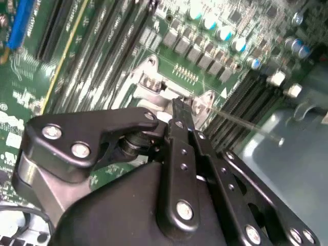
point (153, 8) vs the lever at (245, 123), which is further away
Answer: The lever at (245, 123).
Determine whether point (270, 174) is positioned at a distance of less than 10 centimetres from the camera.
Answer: No.
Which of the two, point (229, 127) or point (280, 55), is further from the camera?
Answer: Point (229, 127).
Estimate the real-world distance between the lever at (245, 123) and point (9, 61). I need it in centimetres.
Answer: 19.4 centimetres.
